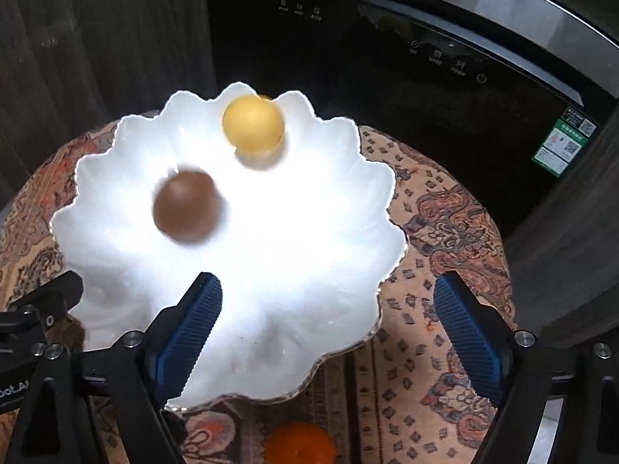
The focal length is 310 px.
Operator: Scanning this photo from top to bottom, which of the brown kiwi or the yellow lemon do you reach last?
Robot: The brown kiwi
Operator: For someone behind the camera facing the same way, is the brown kiwi on their left-hand side?
Robot: Yes
Operator: Suppose a haze effect is added that grows stronger toward the bottom of the picture; which of the brown kiwi or the yellow lemon looks hazier?
Robot: The brown kiwi
Operator: Between saying the brown kiwi is on the photo's right and saying it is on the photo's left, which is accurate, the first or the second?
Robot: The second
